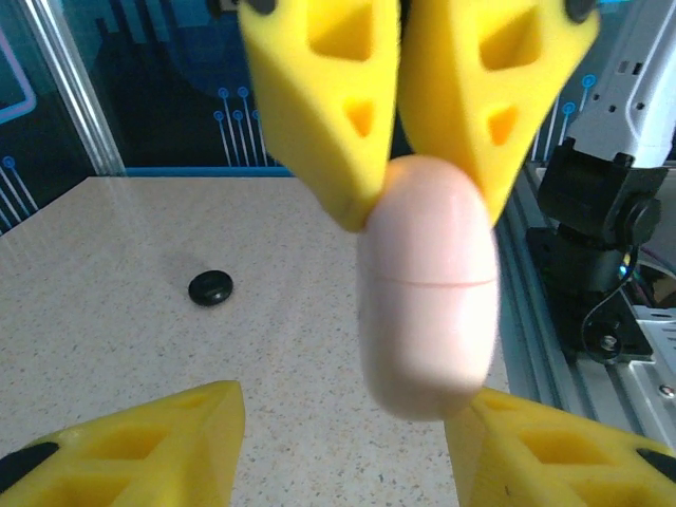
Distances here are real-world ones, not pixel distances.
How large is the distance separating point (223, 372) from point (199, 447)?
327 millimetres

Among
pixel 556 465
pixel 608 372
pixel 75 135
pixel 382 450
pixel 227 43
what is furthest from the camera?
pixel 75 135

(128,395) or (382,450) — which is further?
(128,395)

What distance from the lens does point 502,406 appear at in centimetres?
7.7

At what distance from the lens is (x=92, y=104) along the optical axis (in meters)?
0.741

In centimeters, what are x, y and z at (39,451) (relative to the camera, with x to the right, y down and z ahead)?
(-4.5, 3.0, 6.1)

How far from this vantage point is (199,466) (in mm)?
67

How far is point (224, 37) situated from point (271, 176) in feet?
0.779

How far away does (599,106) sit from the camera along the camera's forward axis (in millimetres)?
323

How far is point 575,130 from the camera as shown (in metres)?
0.343

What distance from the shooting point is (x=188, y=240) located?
1.855 feet

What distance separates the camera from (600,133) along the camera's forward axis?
0.325m

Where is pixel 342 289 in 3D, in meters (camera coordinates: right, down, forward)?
(0.005, 0.041, 0.454)

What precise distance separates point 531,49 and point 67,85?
0.853 meters

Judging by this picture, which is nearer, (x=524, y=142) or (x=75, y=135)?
(x=524, y=142)

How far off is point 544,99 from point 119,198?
0.750 meters

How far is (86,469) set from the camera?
0.057 meters

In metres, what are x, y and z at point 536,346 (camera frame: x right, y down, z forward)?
(0.183, 0.087, 0.377)

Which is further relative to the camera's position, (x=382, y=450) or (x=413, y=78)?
(x=382, y=450)

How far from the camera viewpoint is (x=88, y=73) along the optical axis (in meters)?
0.724

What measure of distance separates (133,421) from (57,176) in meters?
0.810

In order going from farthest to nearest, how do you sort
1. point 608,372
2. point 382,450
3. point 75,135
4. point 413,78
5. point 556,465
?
point 75,135 > point 608,372 > point 382,450 > point 413,78 > point 556,465

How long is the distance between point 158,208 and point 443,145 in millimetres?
651
